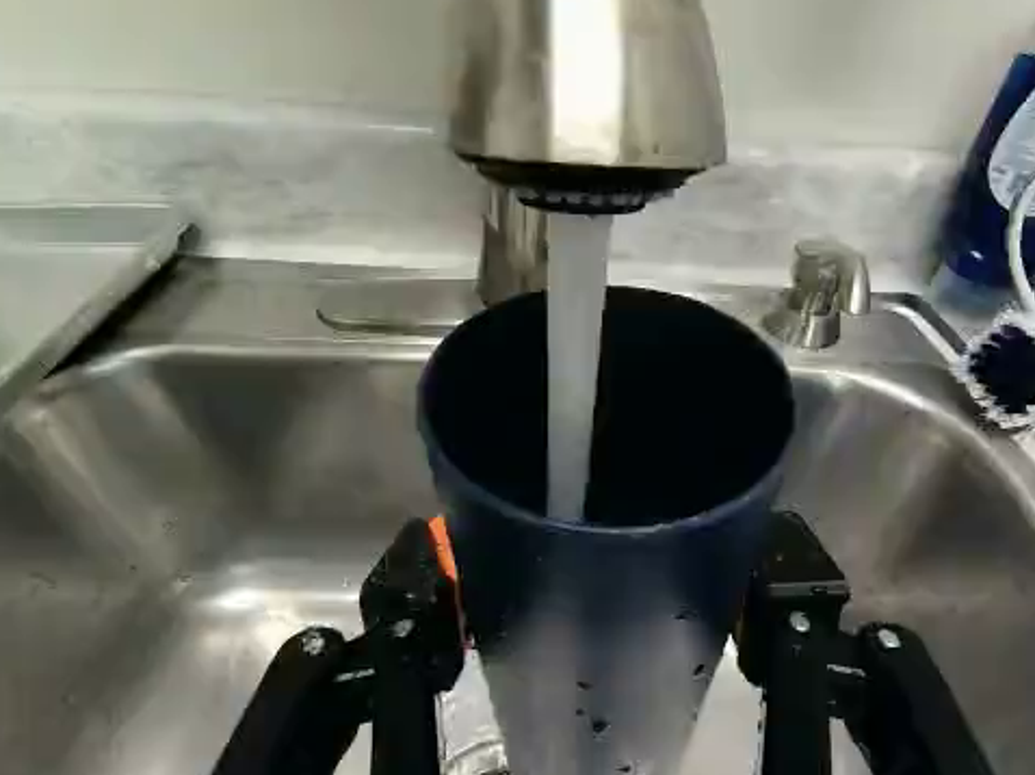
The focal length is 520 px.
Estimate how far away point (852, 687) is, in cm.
11.3
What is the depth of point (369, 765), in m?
0.329
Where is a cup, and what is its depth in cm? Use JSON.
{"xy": [603, 618], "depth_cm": 8.6}
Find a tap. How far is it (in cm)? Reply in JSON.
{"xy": [819, 282], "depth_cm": 32.1}
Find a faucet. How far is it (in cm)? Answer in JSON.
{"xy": [587, 109], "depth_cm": 7.6}
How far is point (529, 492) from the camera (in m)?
0.146
